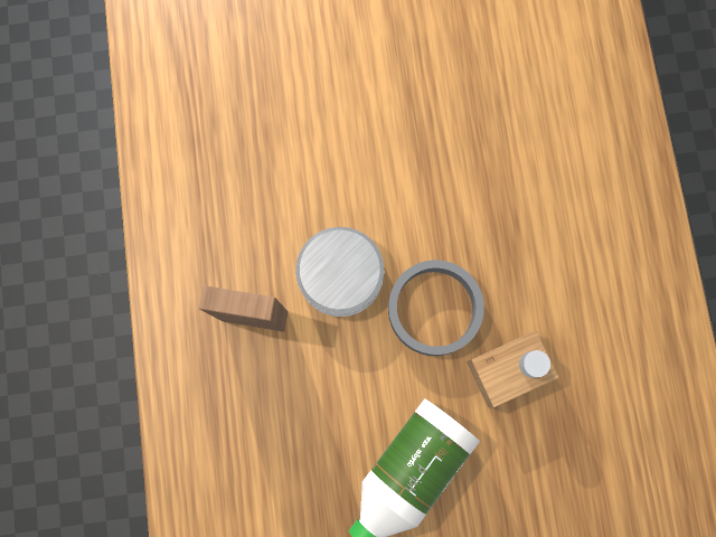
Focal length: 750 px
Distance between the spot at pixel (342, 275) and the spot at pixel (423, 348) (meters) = 0.10
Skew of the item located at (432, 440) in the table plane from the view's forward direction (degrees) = 42
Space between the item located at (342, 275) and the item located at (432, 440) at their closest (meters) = 0.10
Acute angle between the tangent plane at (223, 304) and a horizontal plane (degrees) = 0
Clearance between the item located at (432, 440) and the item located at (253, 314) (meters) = 0.15
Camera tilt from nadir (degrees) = 10
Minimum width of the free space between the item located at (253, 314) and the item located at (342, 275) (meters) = 0.02
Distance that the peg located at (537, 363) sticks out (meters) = 0.02
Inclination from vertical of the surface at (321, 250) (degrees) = 90
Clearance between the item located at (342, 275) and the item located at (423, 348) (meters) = 0.01
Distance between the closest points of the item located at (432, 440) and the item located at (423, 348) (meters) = 0.04
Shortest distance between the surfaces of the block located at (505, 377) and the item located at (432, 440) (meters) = 0.03
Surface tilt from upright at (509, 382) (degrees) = 90
